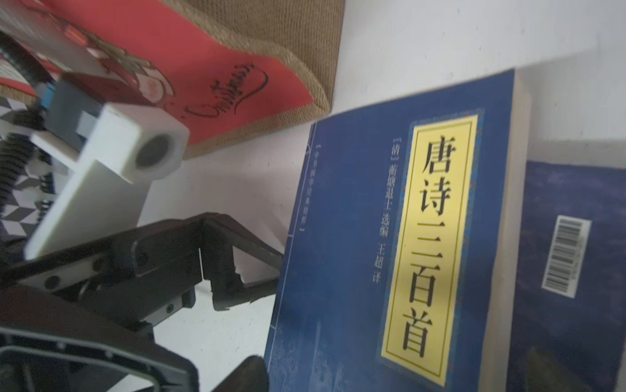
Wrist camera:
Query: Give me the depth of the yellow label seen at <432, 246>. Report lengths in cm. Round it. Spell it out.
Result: eleven centimetres
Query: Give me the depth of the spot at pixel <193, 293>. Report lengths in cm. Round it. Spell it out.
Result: twenty-four centimetres
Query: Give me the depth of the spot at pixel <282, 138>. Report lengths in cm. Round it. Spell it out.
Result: twenty-six centimetres
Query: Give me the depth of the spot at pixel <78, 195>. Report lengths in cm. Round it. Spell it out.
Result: seventeen centimetres
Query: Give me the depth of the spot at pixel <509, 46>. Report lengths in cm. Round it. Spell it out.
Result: fourteen centimetres
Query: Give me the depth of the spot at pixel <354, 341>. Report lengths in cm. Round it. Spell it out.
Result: thirteen centimetres
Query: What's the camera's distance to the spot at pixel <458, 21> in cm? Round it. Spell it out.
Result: sixteen centimetres
